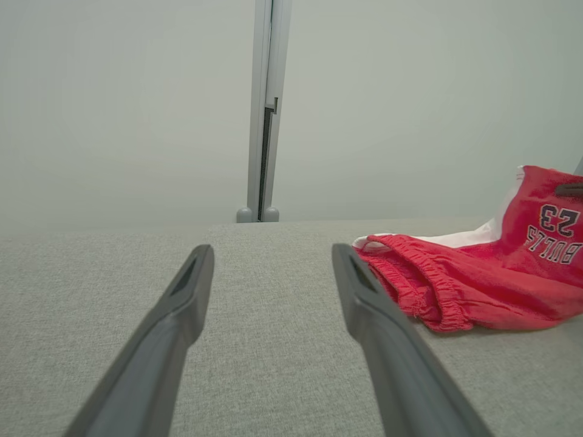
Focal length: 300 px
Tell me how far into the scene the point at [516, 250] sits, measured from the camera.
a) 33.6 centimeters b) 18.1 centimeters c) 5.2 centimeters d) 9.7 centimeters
a
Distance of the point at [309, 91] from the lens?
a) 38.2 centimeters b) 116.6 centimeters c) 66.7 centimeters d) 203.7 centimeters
c
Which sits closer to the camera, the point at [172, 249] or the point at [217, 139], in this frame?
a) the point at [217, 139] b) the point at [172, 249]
b
